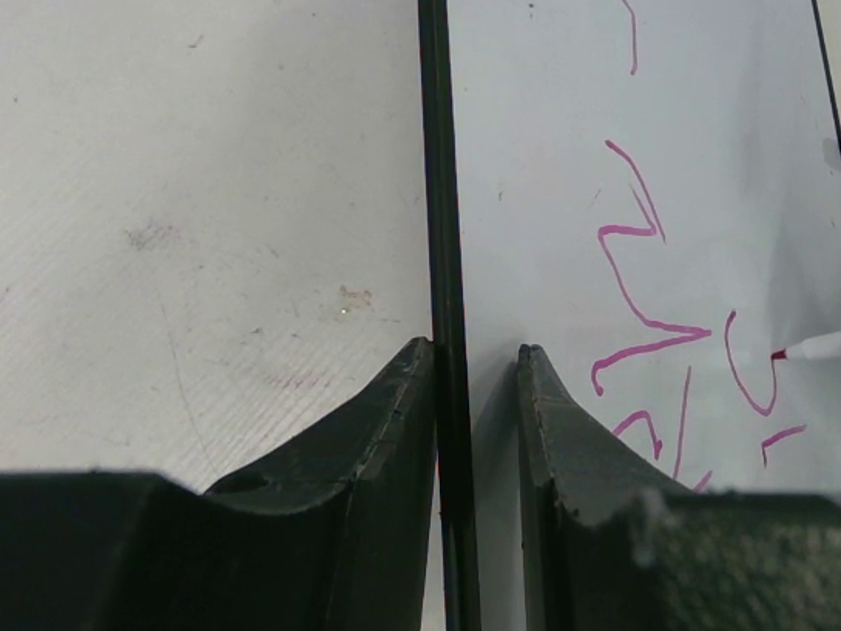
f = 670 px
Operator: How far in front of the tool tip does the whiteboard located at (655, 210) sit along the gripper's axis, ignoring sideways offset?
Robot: 6.2 centimetres.
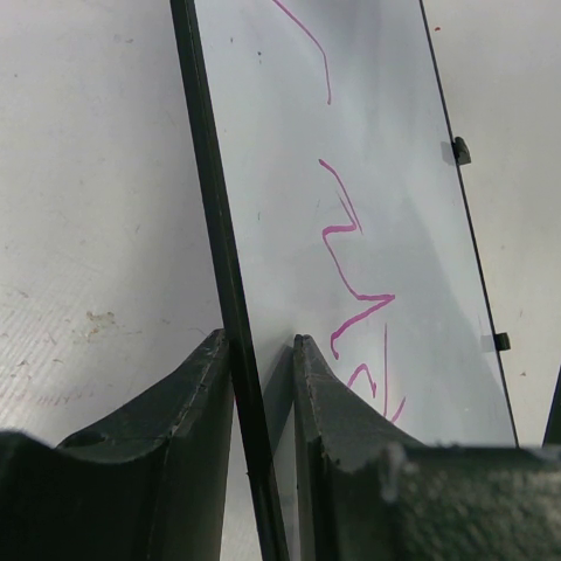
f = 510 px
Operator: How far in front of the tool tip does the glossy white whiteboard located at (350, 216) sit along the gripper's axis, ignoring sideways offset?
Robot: 7.3 centimetres.
